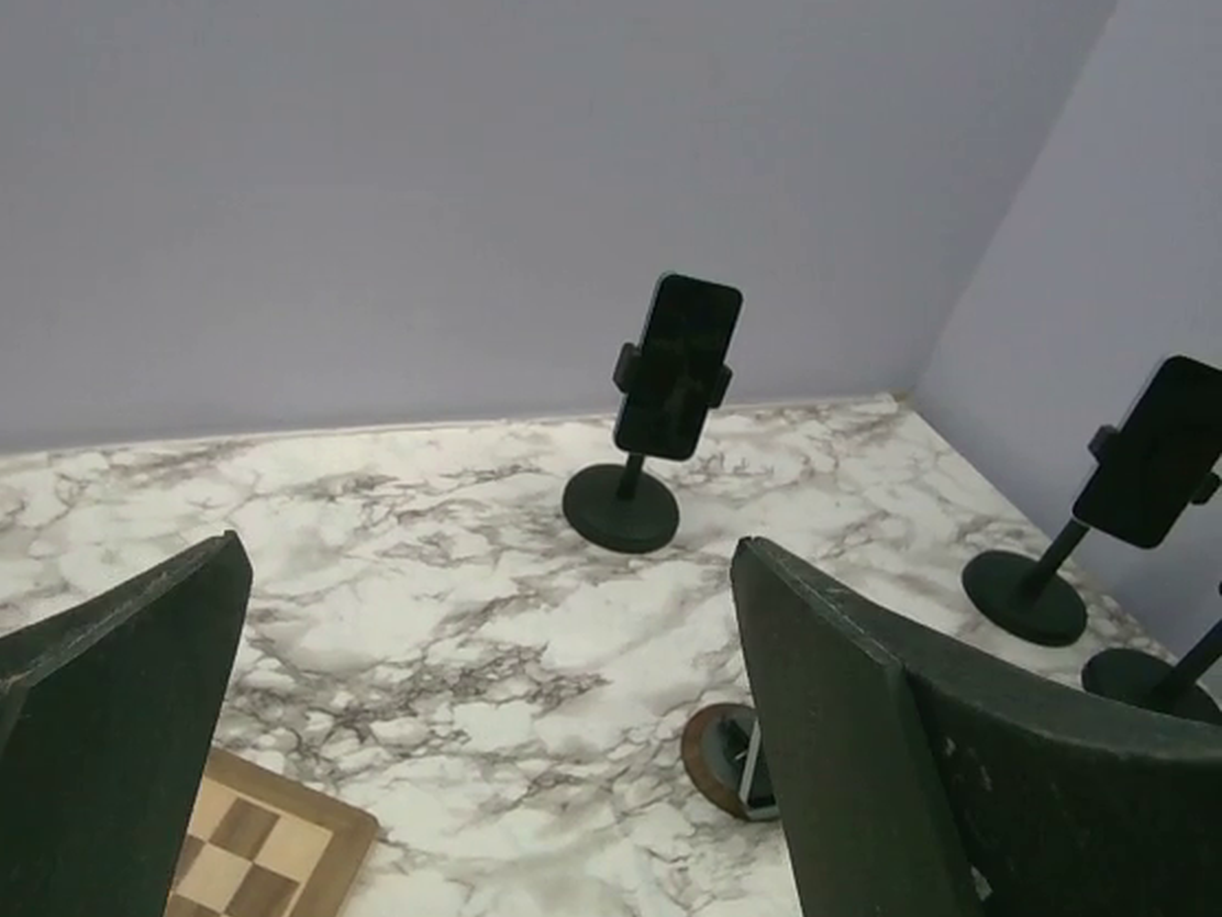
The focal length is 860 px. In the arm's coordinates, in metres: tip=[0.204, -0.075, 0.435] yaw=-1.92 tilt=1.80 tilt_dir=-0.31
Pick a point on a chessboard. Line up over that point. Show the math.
Chessboard: at (271, 847)
Where the gripper would land: below the picture
Gap right in the picture ≈ -0.073 m
Gap up in the picture ≈ 0.153 m
Picture right, in the arm's axes = (cos(yaw), sin(yaw)) = (cos(-1.92), sin(-1.92)) = (-0.342, -0.940)
Picture up, in the arm's axes = (-sin(yaw), cos(yaw)) = (0.940, -0.342)
Move = gap right × picture right + gap up × picture up = -0.073 × (-0.342, -0.940) + 0.153 × (0.940, -0.342) = (0.169, 0.016) m
Target = tip + move = (0.204, -0.075) + (0.169, 0.016) = (0.373, -0.059) m
Distance to move = √(0.169² + 0.016²) = 0.170 m
Lined up already (within 0.02 m)? 0.170 ≥ 0.02, so no
